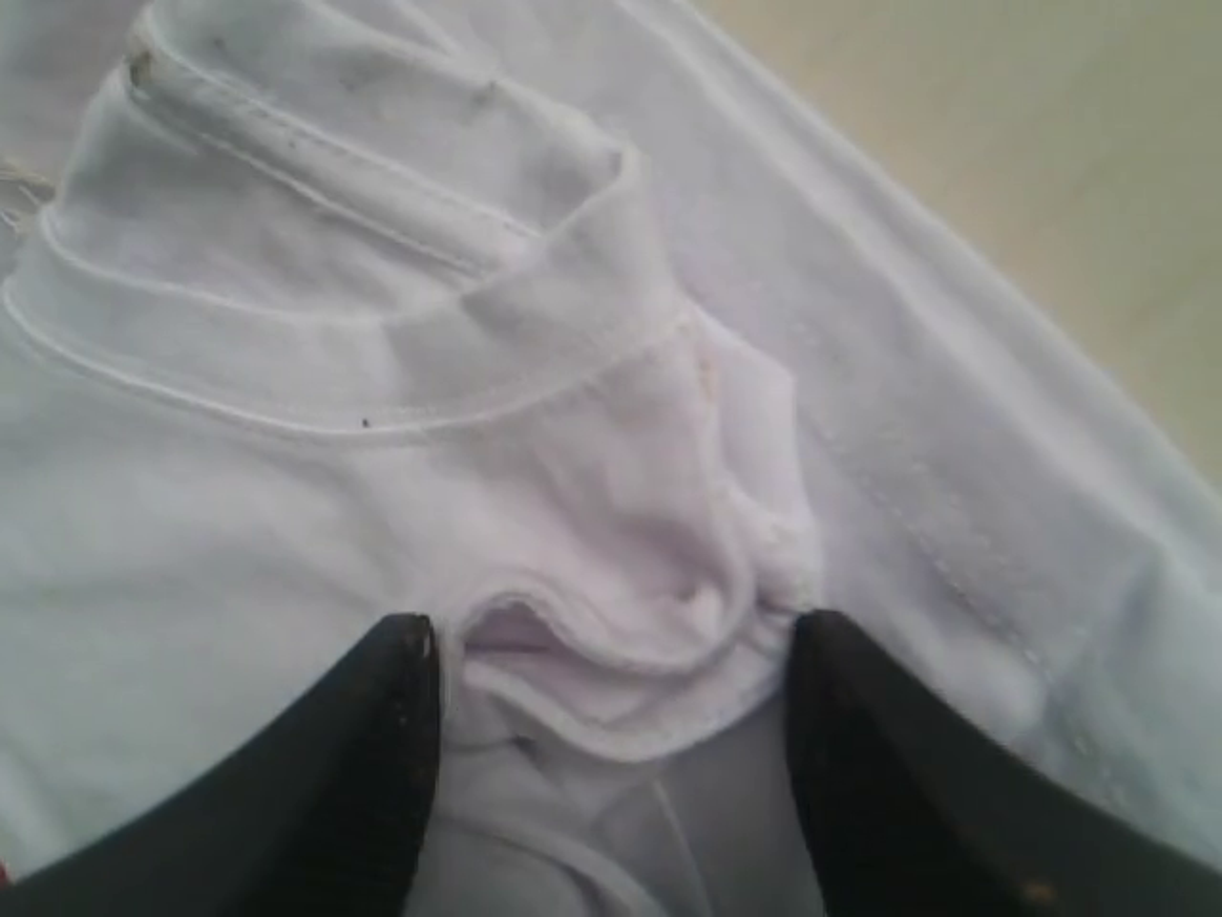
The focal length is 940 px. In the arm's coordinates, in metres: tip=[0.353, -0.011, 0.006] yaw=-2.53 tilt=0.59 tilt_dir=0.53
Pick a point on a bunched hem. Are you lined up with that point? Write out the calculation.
Bunched hem: at (631, 640)
Spot straight below the gripper: (620, 688)
Error right in the picture: about 0.001 m
Error up in the picture: about 0.007 m
Picture right, in the arm's axes = (cos(yaw), sin(yaw)) = (cos(-2.53), sin(-2.53)) = (-0.819, -0.574)
Picture up, in the arm's axes = (-sin(yaw), cos(yaw)) = (0.574, -0.819)
Move = error right * picture right + error up * picture up = 0.001 * (-0.819, -0.574) + 0.007 * (0.574, -0.819) = (0.003, -0.006) m
Target = tip + move = (0.353, -0.011) + (0.003, -0.006) = (0.356, -0.017) m
Distance to move = sqrt(0.003^2 + (-0.006)^2) = 0.007 m
Lined up (within 0.02 m)? 0.007 < 0.02, so yes
